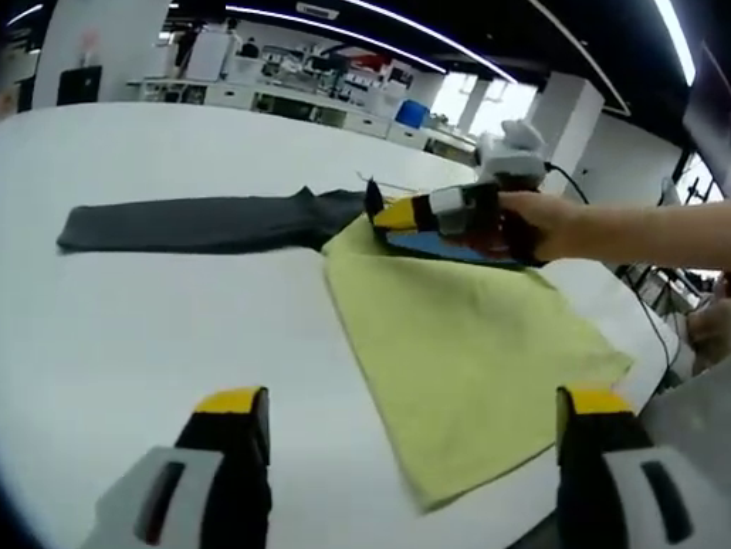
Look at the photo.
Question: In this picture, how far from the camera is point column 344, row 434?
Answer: ~15.6 centimetres

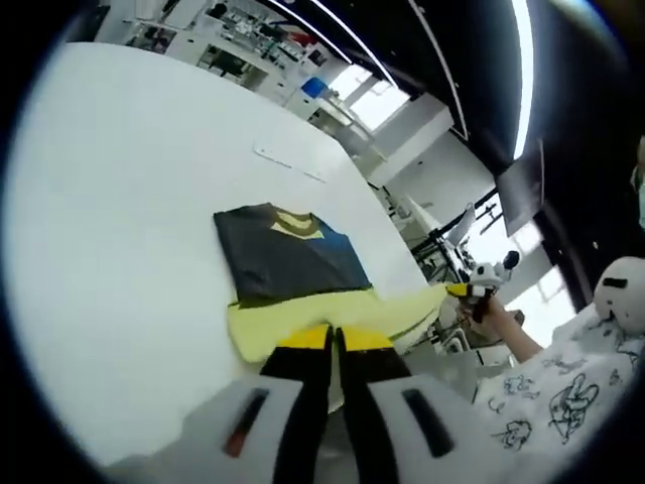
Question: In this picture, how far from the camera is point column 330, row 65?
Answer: ~579.8 centimetres

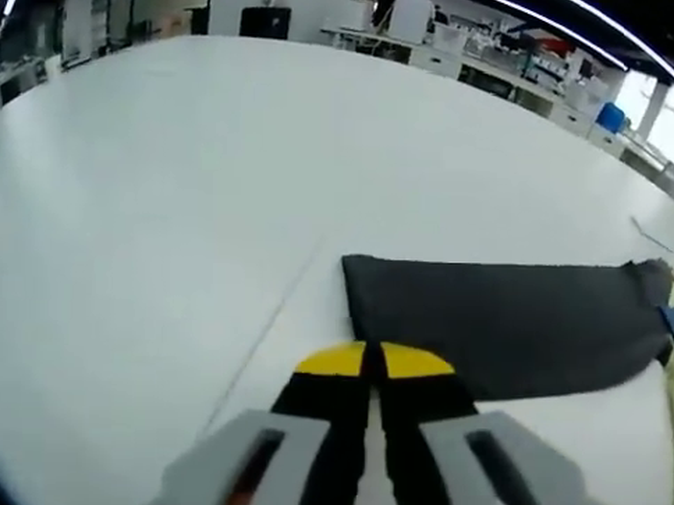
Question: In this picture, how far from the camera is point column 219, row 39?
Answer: ~85.9 centimetres

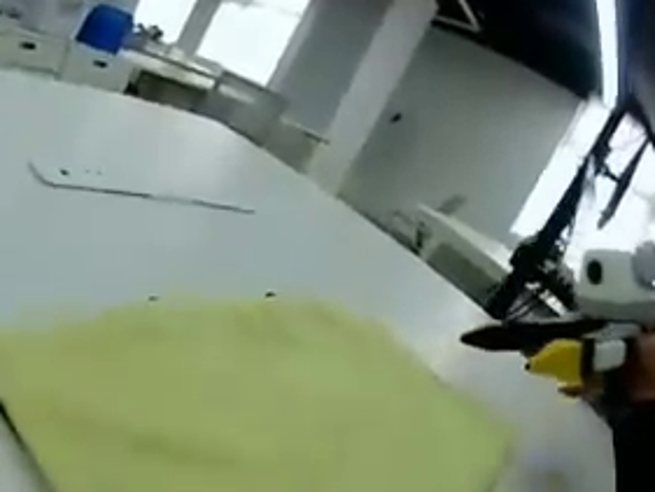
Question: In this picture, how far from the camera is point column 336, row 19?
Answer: ~464.3 centimetres

